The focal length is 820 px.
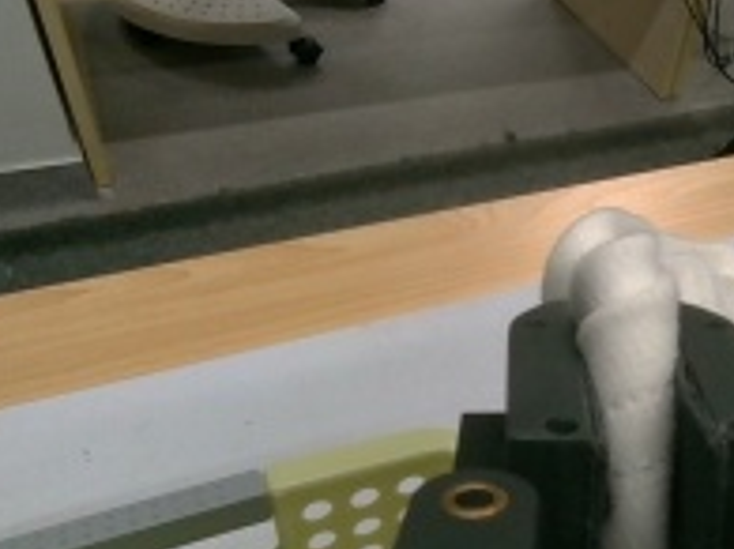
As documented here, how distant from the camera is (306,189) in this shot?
150.2cm

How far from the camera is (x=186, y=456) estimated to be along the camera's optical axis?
0.359m

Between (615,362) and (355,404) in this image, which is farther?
(355,404)

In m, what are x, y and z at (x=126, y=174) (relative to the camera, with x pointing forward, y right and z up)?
(1.533, -0.402, 0.169)

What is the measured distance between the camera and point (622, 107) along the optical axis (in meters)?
1.701

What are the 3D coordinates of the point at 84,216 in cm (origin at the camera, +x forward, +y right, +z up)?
(144.4, -44.3, 9.1)

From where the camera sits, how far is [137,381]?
15.24 inches

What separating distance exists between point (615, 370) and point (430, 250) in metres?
0.393

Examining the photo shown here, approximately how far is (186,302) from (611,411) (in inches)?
15.18

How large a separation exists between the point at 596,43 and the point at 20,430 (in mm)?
1795

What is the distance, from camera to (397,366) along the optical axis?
15.46 inches

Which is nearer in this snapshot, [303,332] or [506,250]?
[303,332]

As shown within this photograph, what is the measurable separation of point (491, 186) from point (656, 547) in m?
1.449

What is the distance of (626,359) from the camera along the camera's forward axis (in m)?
0.090

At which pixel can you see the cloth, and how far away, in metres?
(630,374), 0.089 metres

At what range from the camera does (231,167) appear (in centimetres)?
154.4

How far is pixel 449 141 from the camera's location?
5.264 ft

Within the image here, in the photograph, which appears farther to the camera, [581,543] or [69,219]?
[69,219]
